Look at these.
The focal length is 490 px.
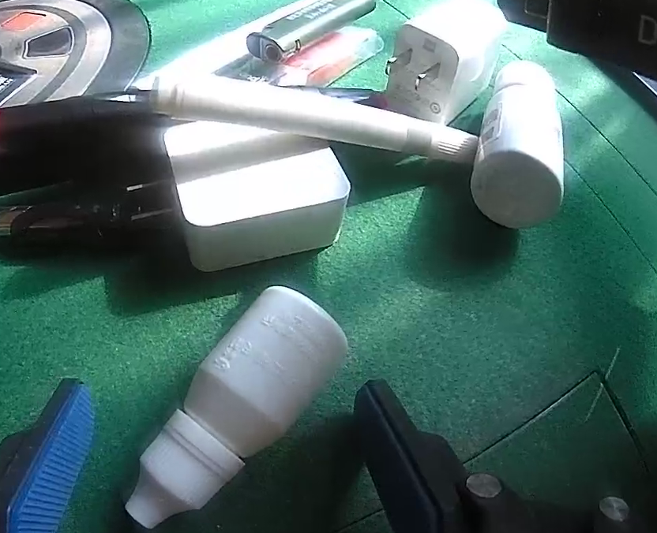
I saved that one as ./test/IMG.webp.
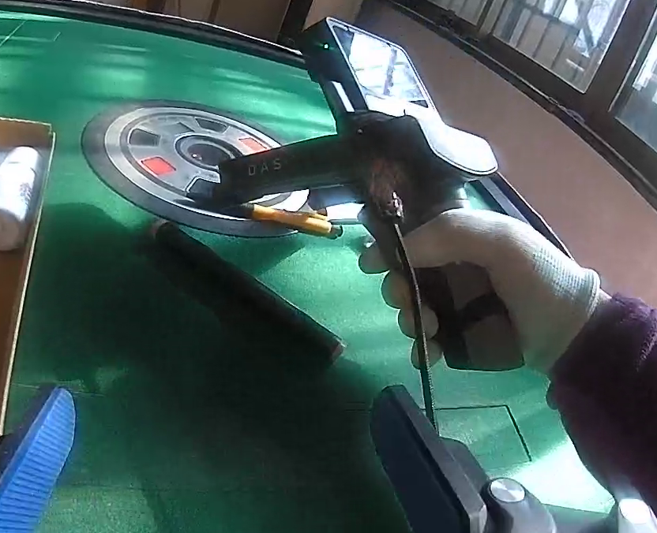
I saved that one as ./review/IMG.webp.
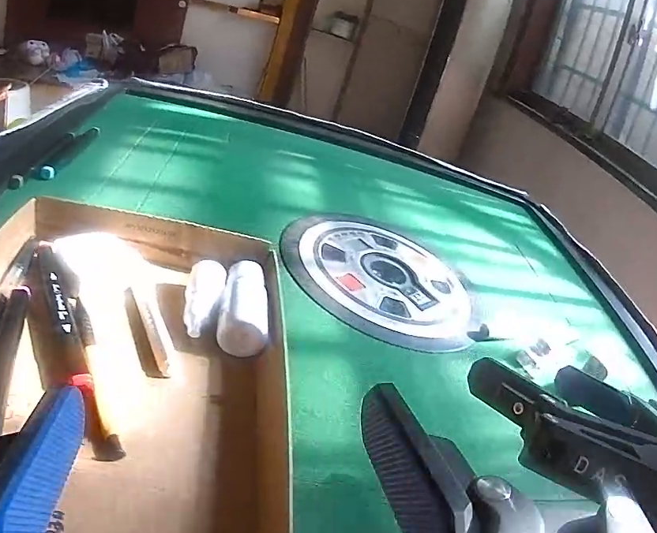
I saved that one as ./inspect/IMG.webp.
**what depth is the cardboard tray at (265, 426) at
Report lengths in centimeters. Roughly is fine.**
27

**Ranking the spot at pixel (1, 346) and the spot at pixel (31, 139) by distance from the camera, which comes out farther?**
spot at pixel (31, 139)

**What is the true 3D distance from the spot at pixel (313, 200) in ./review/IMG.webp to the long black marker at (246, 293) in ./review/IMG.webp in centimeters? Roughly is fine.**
13

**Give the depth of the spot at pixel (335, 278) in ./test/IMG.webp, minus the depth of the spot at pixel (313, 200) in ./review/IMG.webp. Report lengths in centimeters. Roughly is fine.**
-25

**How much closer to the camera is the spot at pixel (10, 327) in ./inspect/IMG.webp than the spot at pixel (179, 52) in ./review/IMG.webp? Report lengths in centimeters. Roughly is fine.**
38

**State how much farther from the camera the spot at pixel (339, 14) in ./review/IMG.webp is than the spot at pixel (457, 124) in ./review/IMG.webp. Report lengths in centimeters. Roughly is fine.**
44

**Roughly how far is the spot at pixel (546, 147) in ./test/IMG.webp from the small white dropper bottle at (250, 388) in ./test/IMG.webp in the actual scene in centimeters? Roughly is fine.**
12

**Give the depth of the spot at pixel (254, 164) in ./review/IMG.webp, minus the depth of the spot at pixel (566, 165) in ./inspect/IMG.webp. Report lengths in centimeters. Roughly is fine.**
-146

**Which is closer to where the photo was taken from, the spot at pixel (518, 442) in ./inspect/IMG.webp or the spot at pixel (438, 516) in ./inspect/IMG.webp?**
spot at pixel (438, 516) in ./inspect/IMG.webp

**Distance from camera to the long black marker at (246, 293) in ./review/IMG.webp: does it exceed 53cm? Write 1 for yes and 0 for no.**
0

